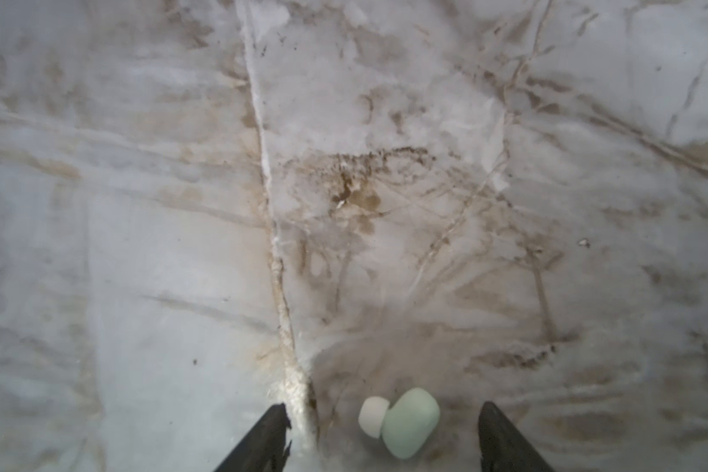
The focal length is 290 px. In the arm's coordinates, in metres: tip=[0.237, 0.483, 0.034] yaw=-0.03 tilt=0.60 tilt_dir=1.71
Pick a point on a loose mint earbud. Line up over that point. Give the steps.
Loose mint earbud: pixel (409, 423)
Where the gripper would land: (381, 414)
Error right in the picture ~ 0.009 m
Error up in the picture ~ -0.001 m
Picture right, in the arm's axes = (cos(yaw), sin(yaw)) = (cos(-0.03), sin(-0.03)) = (1.000, -0.030)
Picture up, in the arm's axes = (-sin(yaw), cos(yaw)) = (0.030, 1.000)
Move = error right * picture right + error up * picture up = 0.009 * (1.000, -0.030) + (-0.001) * (0.030, 1.000) = (0.009, -0.001) m
New position = tip + move = (0.237, 0.483) + (0.009, -0.001) = (0.246, 0.482) m
Length of the move = sqrt(0.009**2 + (-0.001)**2) = 0.009 m
Lined up to begin with (within 0.02 m)? 0.009 < 0.02, so yes
